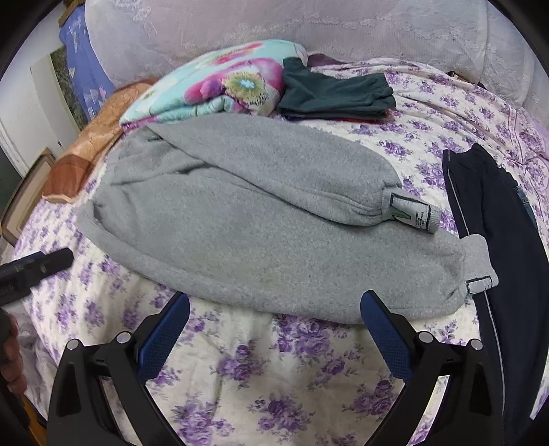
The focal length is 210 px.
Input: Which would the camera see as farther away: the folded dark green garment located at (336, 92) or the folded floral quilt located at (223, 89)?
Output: The folded dark green garment.
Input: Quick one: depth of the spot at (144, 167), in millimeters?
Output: About 327 millimeters.
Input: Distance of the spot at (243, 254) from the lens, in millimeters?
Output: About 240 millimeters.
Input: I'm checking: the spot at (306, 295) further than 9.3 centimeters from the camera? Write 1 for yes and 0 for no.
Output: 1
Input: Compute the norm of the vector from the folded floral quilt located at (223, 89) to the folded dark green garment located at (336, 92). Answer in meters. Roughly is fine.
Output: About 0.25 meters.
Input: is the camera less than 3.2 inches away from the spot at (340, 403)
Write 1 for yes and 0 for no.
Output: 0
